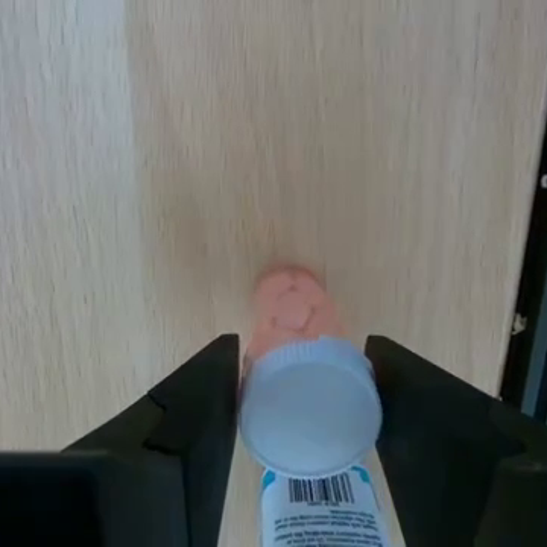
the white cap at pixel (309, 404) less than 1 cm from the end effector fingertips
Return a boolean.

false

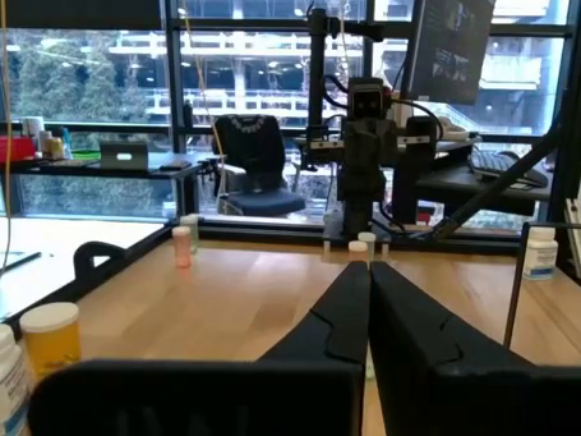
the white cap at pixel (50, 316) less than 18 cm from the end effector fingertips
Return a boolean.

false

